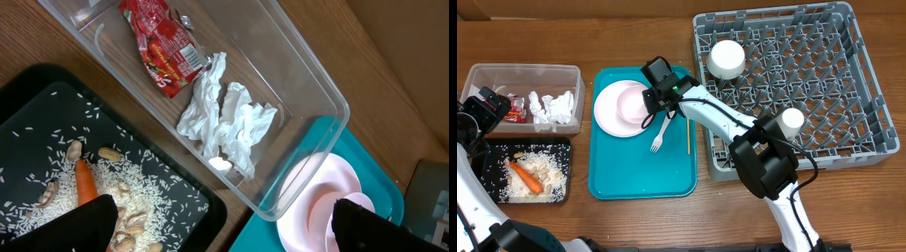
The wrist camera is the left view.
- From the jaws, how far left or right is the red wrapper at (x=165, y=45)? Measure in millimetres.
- Just about 74 millimetres left.
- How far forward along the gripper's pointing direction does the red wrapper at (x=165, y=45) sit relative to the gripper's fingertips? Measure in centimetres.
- 22.5 centimetres forward.
